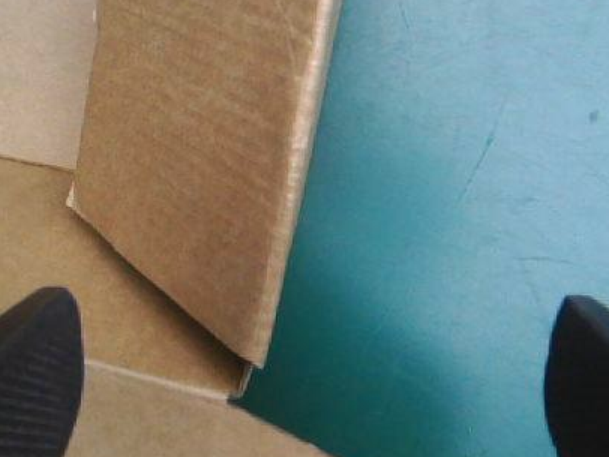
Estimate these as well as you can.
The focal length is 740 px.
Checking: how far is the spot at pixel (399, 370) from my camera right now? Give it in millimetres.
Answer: I'd say 277 millimetres.
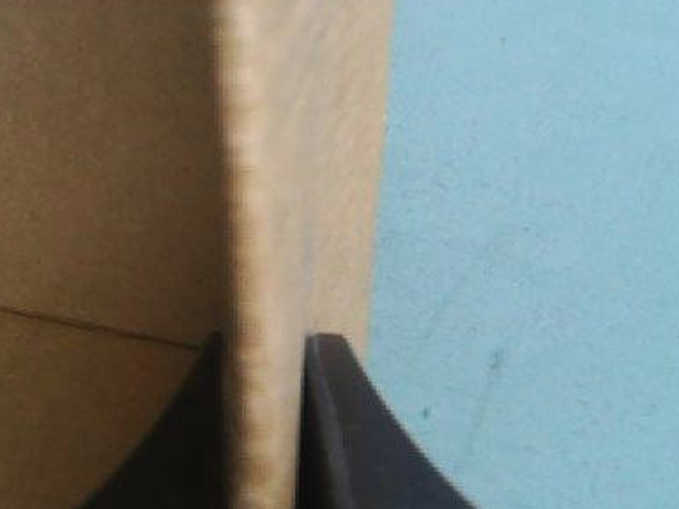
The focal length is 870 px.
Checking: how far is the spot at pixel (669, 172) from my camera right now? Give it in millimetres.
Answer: I'd say 413 millimetres.
